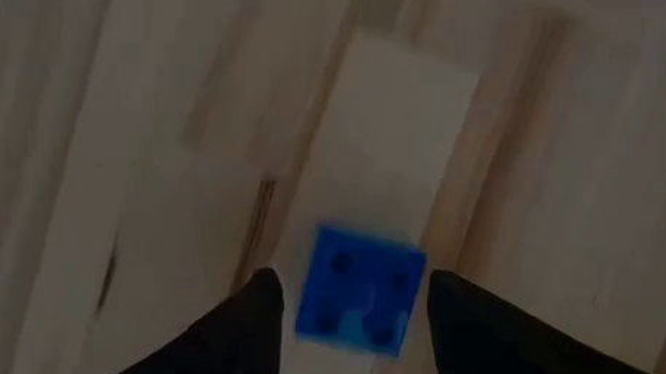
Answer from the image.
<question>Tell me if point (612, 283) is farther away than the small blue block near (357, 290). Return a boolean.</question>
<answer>True</answer>
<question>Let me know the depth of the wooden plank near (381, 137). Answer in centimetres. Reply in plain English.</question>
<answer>About 14.8cm from the camera.</answer>
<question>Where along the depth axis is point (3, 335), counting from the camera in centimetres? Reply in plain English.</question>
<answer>About 14.6cm.</answer>
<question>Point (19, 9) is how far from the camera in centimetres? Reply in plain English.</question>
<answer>Somewhere near 13.8cm.</answer>
